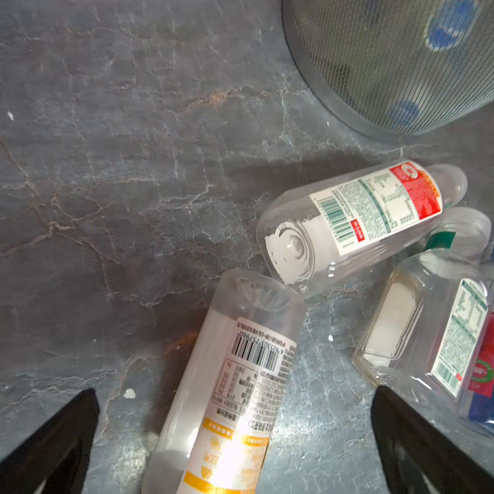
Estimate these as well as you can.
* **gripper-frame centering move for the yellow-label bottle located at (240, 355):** 0.004 m to the right / 0.025 m down
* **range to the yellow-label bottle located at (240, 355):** 0.144 m
